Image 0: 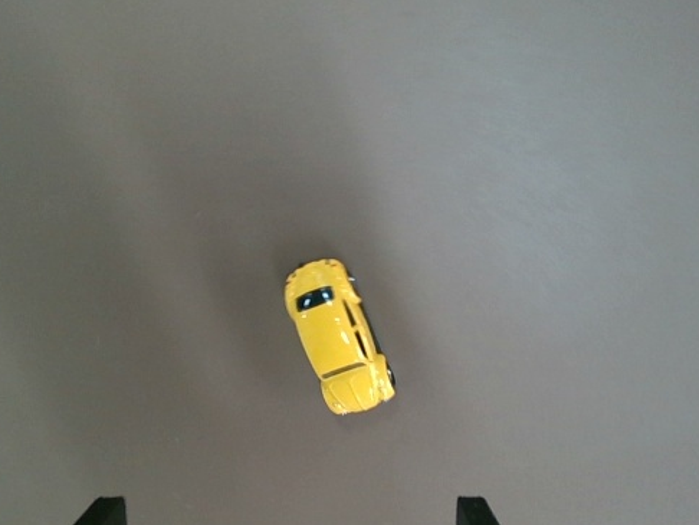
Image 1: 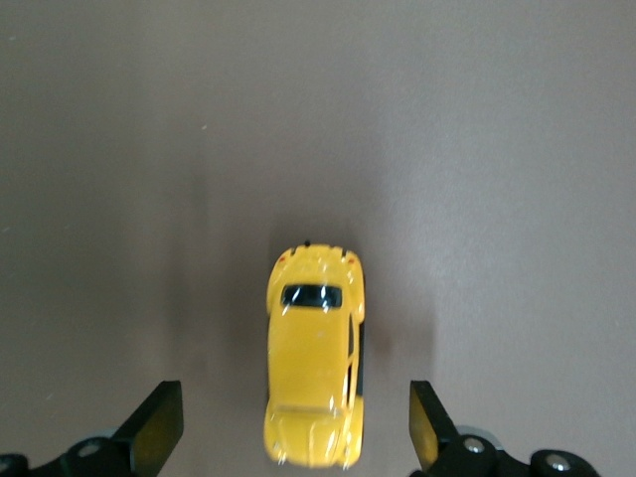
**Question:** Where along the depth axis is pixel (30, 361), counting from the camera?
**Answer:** Close to 8.4 inches.

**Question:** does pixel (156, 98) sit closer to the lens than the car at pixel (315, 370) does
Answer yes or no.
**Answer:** no

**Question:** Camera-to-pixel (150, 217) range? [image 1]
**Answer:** Looks like 7.9 inches.

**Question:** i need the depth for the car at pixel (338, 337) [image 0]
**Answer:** That's 13.6 inches.

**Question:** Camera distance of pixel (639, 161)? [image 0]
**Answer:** Around 13.6 inches.

